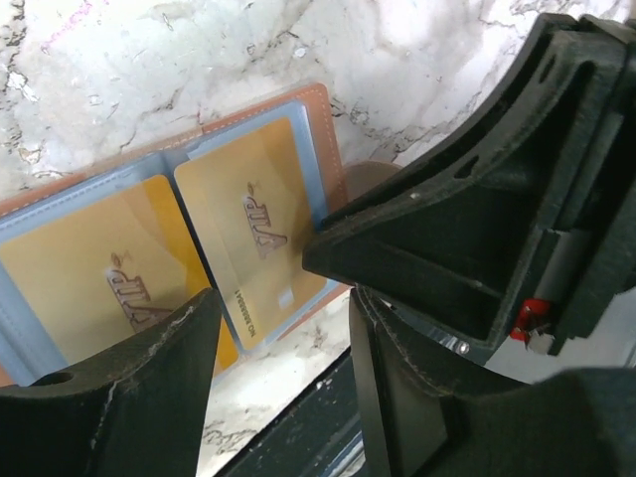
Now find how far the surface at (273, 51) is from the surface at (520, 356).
35.0 centimeters
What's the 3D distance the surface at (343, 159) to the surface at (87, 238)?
11.8 centimeters
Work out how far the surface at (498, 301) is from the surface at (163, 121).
13.4 centimeters
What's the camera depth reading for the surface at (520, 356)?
39.2 centimeters
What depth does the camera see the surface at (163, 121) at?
15.0 centimeters
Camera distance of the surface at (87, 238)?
13.1 centimeters
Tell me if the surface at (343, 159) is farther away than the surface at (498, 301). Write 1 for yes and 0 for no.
1
